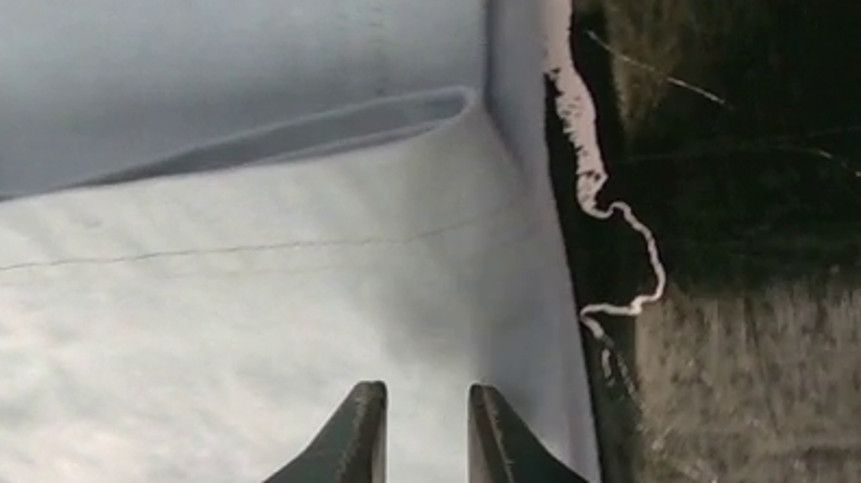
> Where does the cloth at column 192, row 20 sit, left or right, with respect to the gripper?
Left.
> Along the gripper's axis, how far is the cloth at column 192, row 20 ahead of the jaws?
Approximately 60 millimeters.
